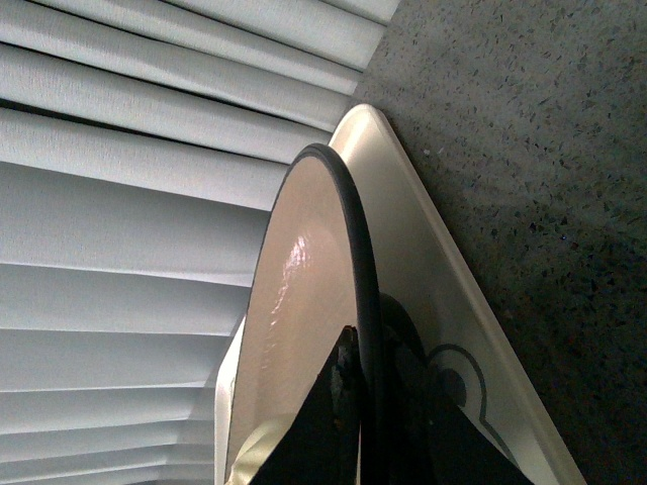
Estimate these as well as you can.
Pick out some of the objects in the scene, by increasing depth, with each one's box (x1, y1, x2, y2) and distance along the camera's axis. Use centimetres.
- white plastic tray: [330, 105, 585, 485], 17.3 cm
- white curtain: [0, 0, 397, 485], 28.3 cm

